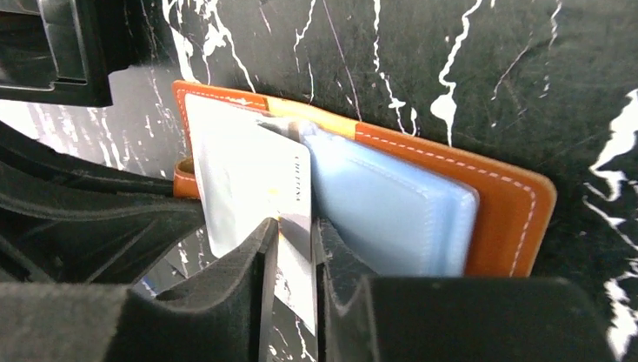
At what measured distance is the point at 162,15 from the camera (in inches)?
7.48

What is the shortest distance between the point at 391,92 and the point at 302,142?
34 millimetres

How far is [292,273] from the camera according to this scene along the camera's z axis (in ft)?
0.515

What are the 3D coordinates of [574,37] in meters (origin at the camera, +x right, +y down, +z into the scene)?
(0.053, -0.029, 0.077)

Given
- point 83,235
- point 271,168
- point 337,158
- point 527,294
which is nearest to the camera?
point 527,294

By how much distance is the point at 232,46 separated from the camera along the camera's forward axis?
6.26 inches

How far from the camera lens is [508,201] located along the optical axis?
91mm

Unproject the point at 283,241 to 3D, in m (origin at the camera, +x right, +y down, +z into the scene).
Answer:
(-0.014, 0.024, 0.153)

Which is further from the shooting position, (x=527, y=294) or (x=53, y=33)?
(x=53, y=33)

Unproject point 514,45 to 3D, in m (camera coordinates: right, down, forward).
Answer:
(0.044, -0.031, 0.085)

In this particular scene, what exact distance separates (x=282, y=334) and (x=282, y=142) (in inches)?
5.43

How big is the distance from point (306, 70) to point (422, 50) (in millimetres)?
46

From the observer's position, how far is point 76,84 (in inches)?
8.07

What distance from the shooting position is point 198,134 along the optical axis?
16.7cm

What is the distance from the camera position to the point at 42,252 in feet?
0.486

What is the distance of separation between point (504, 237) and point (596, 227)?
0.064 feet

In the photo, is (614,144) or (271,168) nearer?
(614,144)

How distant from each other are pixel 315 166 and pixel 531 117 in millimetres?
65

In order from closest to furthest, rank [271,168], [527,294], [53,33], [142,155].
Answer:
[527,294] < [271,168] < [53,33] < [142,155]

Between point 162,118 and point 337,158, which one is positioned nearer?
point 337,158

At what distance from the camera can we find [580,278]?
93 mm

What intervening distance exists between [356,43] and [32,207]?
12.5 centimetres

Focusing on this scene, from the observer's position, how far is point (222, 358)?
0.069 meters
